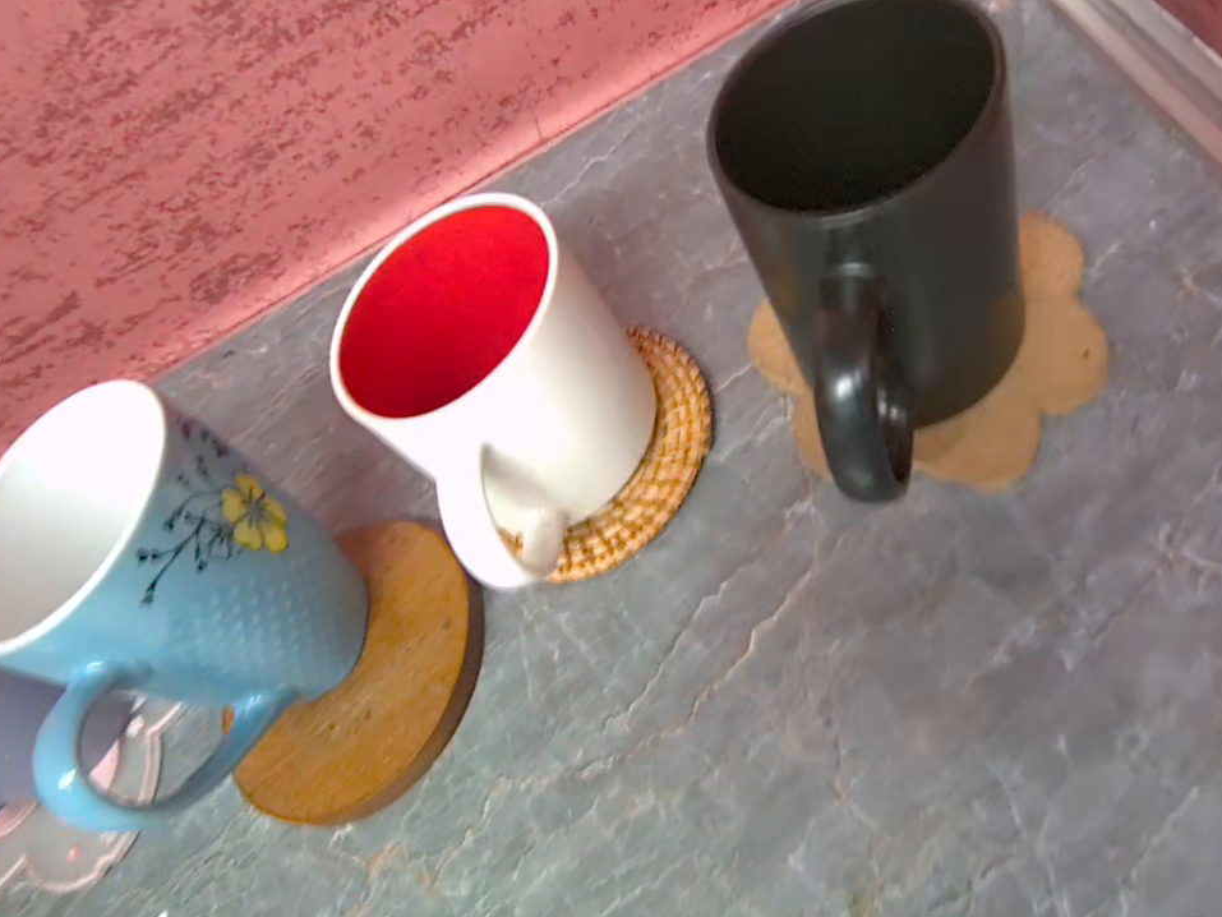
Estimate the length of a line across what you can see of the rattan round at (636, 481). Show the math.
Physical span ≈ 9.0 cm
Endpoints: (606, 571), (683, 346)
Apparent span = √((683 - 606)² + (571 - 346)²) = 238 px
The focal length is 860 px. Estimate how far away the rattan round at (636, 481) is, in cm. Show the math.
Depth = focal length · physical span / apparent span = 860 · 9.0 / 238 = 32.5 cm
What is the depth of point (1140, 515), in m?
0.259
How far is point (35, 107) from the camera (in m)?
0.386
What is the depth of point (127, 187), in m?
0.425
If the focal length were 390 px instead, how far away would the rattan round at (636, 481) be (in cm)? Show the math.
Depth = focal length · physical span / apparent span = 390 · 9.0 / 238 = 14.7 cm
